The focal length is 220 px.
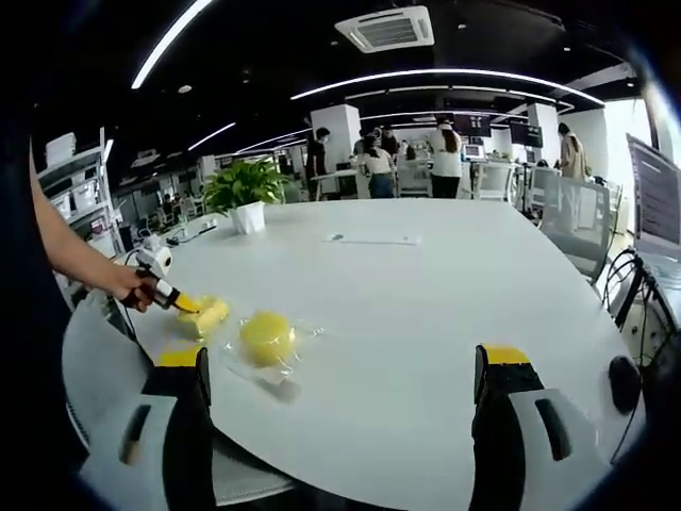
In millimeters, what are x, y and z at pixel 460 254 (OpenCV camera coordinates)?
(288, 8, 496)

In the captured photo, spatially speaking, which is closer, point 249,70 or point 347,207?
point 347,207

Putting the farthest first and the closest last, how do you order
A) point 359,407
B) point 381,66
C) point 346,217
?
point 381,66
point 346,217
point 359,407

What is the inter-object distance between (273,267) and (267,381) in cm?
35.7

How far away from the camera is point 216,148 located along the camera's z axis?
16.711ft

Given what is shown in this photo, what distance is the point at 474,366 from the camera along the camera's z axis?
8.59 inches

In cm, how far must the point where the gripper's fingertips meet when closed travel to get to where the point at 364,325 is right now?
21.3

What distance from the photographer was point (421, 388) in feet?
0.695

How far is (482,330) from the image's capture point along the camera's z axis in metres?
0.269

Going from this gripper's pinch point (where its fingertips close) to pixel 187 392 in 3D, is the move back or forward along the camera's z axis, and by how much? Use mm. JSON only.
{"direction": "back", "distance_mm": 68}

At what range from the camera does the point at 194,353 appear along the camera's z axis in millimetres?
87

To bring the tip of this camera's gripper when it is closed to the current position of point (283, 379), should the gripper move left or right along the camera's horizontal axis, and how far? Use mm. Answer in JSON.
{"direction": "left", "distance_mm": 86}

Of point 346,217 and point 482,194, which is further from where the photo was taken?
point 482,194

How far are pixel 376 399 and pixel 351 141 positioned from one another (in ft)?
17.704

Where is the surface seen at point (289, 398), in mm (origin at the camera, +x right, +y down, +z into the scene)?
(-62, 175, 220)

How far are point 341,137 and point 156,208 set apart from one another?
5139 millimetres

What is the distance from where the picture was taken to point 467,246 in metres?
0.532

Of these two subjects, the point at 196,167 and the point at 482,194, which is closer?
the point at 482,194

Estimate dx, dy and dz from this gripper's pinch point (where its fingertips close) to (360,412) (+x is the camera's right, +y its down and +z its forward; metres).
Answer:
(0.008, 0.118, 0.069)

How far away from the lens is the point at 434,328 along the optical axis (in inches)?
11.73

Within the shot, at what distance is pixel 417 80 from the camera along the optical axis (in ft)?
11.264

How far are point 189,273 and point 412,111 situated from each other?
6.166m

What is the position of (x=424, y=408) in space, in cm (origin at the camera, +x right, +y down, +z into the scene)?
(8.8, 16.8, 18.6)

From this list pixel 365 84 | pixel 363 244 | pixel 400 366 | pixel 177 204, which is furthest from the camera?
pixel 177 204

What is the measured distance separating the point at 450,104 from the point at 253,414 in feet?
21.348

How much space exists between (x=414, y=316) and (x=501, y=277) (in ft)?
0.734

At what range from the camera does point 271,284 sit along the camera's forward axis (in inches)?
19.07
